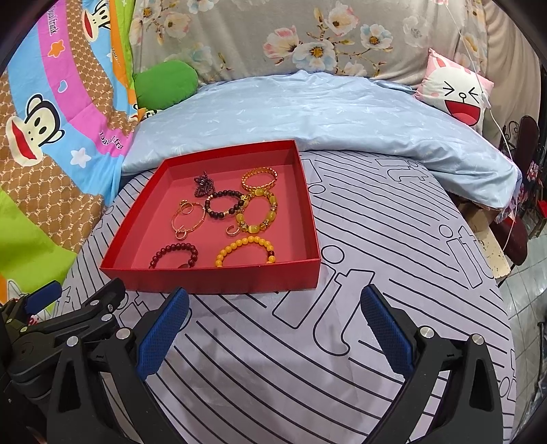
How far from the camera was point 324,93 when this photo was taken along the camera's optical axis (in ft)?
2.023

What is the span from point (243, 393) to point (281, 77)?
3.590 ft

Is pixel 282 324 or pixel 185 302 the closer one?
pixel 185 302

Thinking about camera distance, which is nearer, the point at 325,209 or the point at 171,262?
the point at 171,262

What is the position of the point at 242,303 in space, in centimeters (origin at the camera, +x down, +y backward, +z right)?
(7.2, -19.6, -3.1)

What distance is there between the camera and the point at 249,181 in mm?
330

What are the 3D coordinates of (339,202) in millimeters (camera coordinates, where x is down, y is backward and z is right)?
(-37, -278, 88)

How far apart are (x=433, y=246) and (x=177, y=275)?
0.288 metres

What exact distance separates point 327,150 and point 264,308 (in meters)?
0.310

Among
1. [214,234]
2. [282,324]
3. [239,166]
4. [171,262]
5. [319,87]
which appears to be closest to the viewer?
[282,324]

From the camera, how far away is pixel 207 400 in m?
0.132

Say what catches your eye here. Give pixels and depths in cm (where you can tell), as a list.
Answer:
- pale blue quilt [307,109]: 48.0 cm
- floral cover [273,37]
- bed [393,239]: 22.5 cm

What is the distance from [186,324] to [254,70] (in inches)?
44.18

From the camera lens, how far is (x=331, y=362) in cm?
14.9

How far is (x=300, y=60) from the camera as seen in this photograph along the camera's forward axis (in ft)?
2.624

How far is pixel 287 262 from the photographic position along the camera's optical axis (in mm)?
162

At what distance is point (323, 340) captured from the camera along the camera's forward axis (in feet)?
0.538

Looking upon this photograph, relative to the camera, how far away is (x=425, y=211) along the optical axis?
25.0 cm
